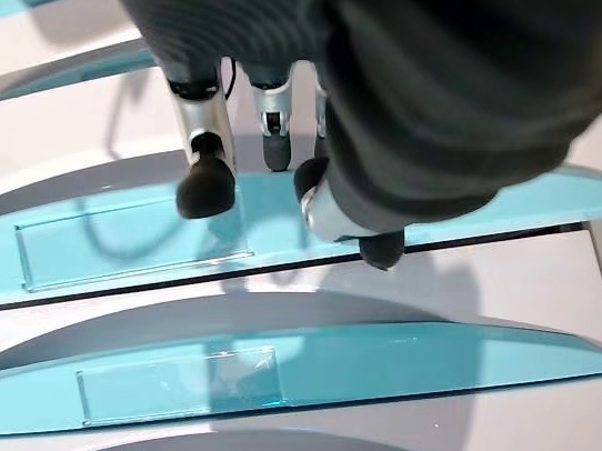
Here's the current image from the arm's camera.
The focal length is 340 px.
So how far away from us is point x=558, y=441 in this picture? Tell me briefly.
Looks like 122 millimeters.
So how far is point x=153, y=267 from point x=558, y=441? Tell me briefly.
It comes to 166 millimeters.
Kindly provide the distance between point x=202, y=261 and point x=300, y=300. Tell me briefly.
roughly 44 millimeters
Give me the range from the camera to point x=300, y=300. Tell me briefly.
The depth is 143 millimeters.
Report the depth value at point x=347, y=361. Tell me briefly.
Around 117 millimeters.
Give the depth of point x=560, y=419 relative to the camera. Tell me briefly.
Point x=560, y=419 sits about 124 millimeters away.
